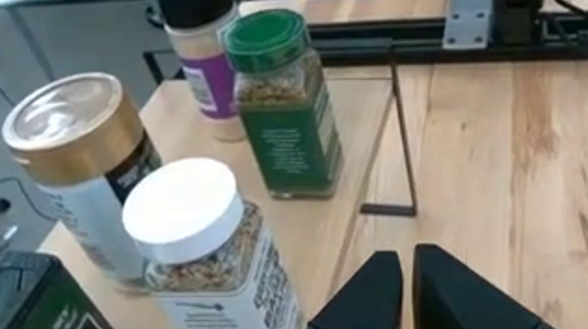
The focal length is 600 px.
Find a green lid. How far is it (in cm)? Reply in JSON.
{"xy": [267, 41], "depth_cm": 30.5}
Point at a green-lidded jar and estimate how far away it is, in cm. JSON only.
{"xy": [283, 99], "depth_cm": 31.8}
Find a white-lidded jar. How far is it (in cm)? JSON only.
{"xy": [218, 279], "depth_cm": 23.1}
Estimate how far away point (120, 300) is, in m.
0.336
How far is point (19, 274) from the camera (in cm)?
24.8
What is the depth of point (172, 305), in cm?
24.3
